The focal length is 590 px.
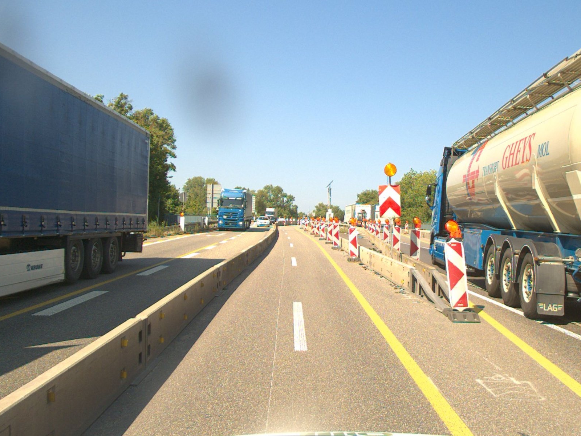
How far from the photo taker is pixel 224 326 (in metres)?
8.34

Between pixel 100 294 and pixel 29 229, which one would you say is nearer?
pixel 29 229

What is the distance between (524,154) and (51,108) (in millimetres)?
8603

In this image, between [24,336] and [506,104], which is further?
[506,104]

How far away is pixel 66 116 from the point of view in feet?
39.0

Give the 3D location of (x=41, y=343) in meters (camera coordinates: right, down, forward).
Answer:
(-2.99, 1.44, 7.20)

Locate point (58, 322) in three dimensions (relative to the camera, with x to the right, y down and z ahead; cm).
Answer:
(-336, 143, 865)

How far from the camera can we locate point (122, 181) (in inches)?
615

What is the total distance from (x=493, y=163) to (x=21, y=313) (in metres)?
9.28

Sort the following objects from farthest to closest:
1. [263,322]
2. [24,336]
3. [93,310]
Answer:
[93,310] → [263,322] → [24,336]

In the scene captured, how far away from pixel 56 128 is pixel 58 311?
3.63 m

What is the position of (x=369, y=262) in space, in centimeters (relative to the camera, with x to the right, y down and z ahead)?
(252, 135, 1864)

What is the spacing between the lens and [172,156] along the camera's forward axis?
173 feet

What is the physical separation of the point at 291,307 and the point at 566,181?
4.82 meters

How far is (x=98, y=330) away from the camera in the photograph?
26.5 feet

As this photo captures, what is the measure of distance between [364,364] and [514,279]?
5.02 metres

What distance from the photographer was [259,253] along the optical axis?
22519 millimetres

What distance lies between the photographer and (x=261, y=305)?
1034cm

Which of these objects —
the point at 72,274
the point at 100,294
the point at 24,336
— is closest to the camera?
the point at 24,336

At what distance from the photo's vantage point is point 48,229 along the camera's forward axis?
435 inches

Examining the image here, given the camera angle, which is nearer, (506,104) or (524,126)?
(524,126)

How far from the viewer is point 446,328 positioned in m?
8.31

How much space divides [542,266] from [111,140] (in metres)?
10.6
